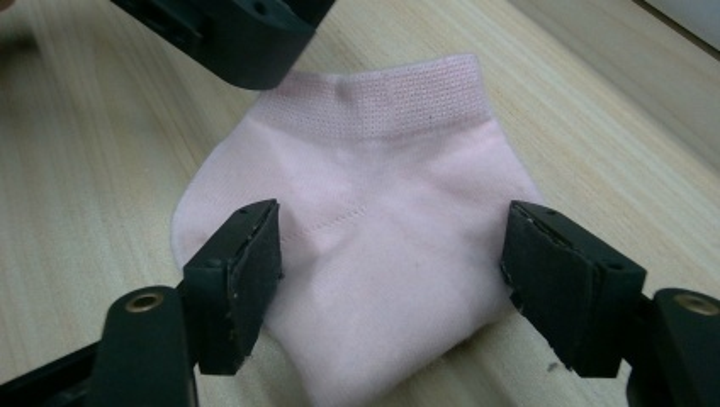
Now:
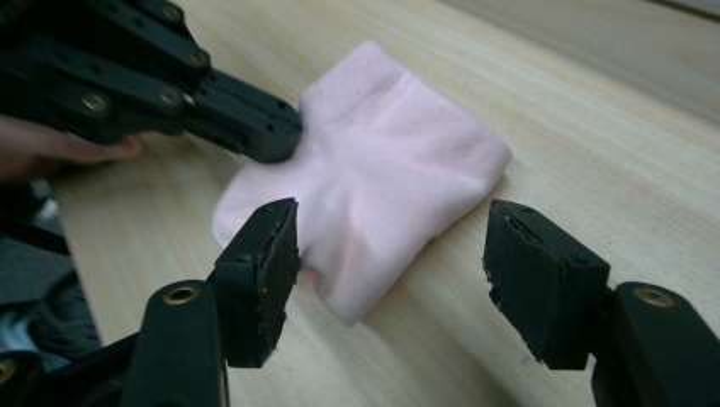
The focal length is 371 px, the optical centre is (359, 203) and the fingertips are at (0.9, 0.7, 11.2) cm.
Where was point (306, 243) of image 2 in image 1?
[326, 301]
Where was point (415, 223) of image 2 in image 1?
[475, 308]
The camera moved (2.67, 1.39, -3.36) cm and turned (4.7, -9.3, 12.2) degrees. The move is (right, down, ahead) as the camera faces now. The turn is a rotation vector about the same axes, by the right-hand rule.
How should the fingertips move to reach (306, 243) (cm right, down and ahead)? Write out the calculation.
Match in image 1: (326, 301)
Lens distortion: small
Corrected for the turn = (326, 301) rotated by (-4.7, 9.3, -12.2) degrees = (411, 333)
Parallax in x = 411 - 306 = 105 px
Pixels from centre = 411 - 359 = 52 px
Depth = (focal length * move right - pixels from centre * move ahead) / parallax = (371 * 2.67 - 52 * (-3.36)) / 105 = (990.57 - (-174.72)) / 105 = 1165.29 / 105 = 11.1 cm
Right of the camera = (x - centre x) * depth / focal length = (306 - 359) * 11.1 / 371 = -1.6 cm
Down from the camera = (y - centre y) * depth / focal length = (243 - 203) * 11.1 / 371 = 1.2 cm
From the fingertips = (right, down, depth) - fingertips = (-1.6, 1.2, 11.1) - (0.9, 0.7, 11.2) = (-2.5, 0.5, -0.1) cm
Would closing now pinch that exact spot? maybe
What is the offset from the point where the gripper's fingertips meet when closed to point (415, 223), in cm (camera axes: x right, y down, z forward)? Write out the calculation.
Match in image 1: (475, 308)
Lens distortion: small
Corrected for the turn = (475, 308) rotated by (-4.7, 9.3, -12.2) degrees = (575, 314)
Parallax in x = 575 - 415 = 160 px
Pixels from centre = 575 - 359 = 216 px
Depth = (focal length * move right - pixels from centre * move ahead) / parallax = (371 * 2.67 - 216 * (-3.36)) / 160 = (990.57 - (-725.76)) / 160 = 1716.33 / 160 = 10.7 cm
Right of the camera = (x - centre x) * depth / focal length = (415 - 359) * 10.7 / 371 = 1.6 cm
Down from the camera = (y - centre y) * depth / focal length = (223 - 203) * 10.7 / 371 = 0.6 cm
From the fingertips = (right, down, depth) - fingertips = (1.6, 0.6, 10.7) - (0.9, 0.7, 11.2) = (0.7, -0.1, -0.5) cm
Would closing now pinch that exact spot? yes
